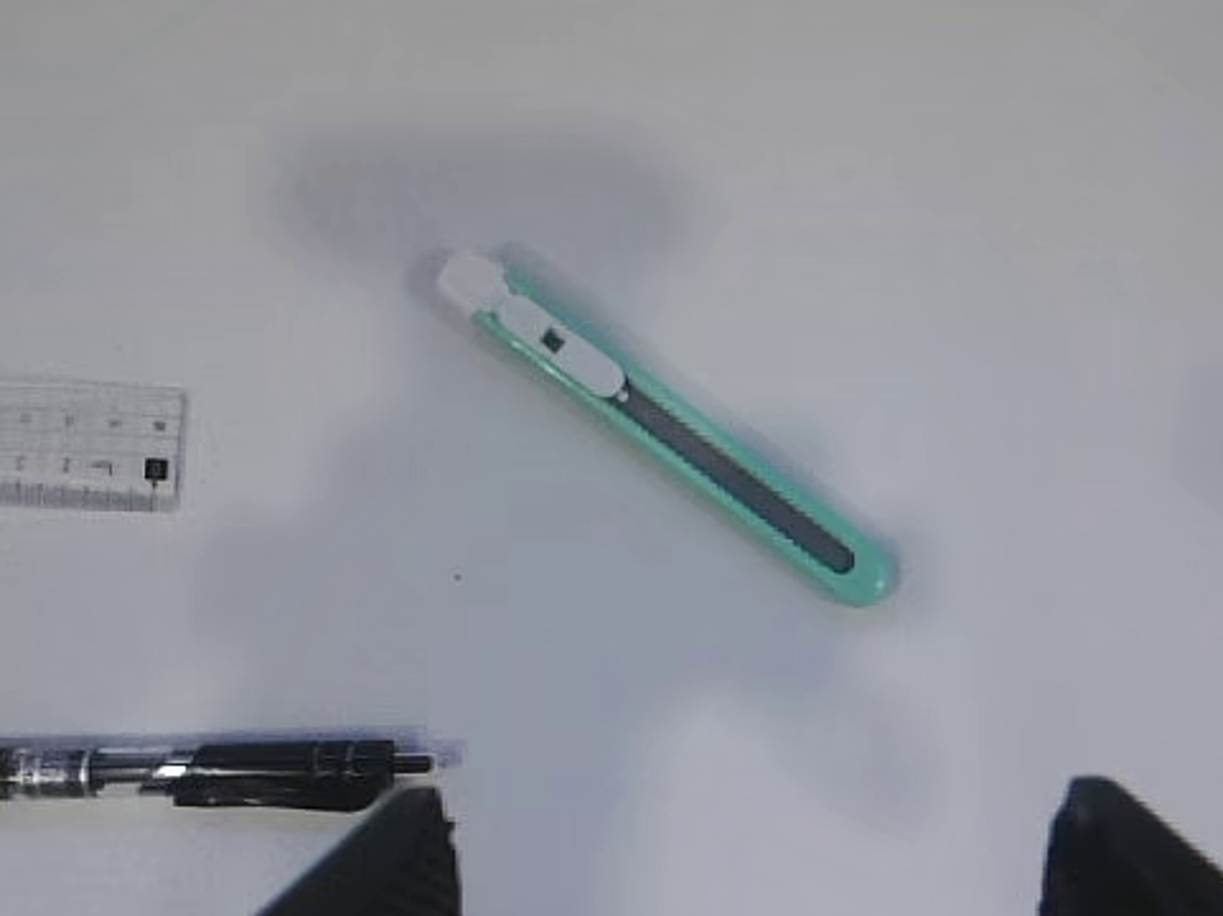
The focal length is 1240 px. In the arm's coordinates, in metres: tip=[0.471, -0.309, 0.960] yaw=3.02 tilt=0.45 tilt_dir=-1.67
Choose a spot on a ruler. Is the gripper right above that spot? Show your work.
Ruler: at (36, 441)
Where the gripper would land: (740, 685)
Offset right in the image ≈ -0.166 m
Offset up in the image ≈ 0.059 m
Image right, in the arm's axes = (cos(yaw), sin(yaw)) = (cos(3.02), sin(3.02)) = (-0.993, 0.121)
Image up, in the arm's axes = (-sin(yaw), cos(yaw)) = (-0.121, -0.993)
Move = offset right · image right + offset up · image up = -0.166 · (-0.993, 0.121) + 0.059 · (-0.121, -0.993) = (0.158, -0.079) m
Goal = tip + move = (0.471, -0.309) + (0.158, -0.079) = (0.629, -0.388) m
Length of the move = √(0.158² + (-0.079)²) = 0.177 m
Lined up (within 0.02 m)? 0.177 ≥ 0.02, so no
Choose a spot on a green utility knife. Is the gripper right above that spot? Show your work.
Green utility knife: at (799, 527)
Where the gripper would land: (740, 685)
Offset right in the image ≈ 0.014 m
Offset up in the image ≈ 0.037 m
Image right, in the arm's axes = (cos(yaw), sin(yaw)) = (cos(3.02), sin(3.02)) = (-0.993, 0.121)
Image up, in the arm's axes = (-sin(yaw), cos(yaw)) = (-0.121, -0.993)
Move = offset right · image right + offset up · image up = 0.014 · (-0.993, 0.121) + 0.037 · (-0.121, -0.993) = (-0.018, -0.035) m
Goal = tip + move = (0.471, -0.309) + (-0.018, -0.035) = (0.453, -0.344) m
Length of the move = √((-0.018)² + (-0.035)²) = 0.039 m
Lined up (within 0.02 m)? 0.039 ≥ 0.02, so no
